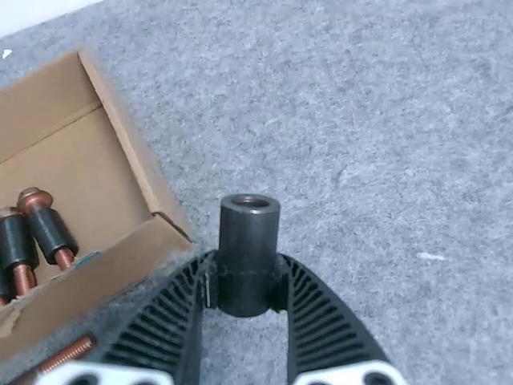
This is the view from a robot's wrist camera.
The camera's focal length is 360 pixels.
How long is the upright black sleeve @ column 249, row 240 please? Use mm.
39mm
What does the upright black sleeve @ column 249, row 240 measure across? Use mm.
18mm
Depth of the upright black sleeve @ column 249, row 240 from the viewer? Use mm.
108mm
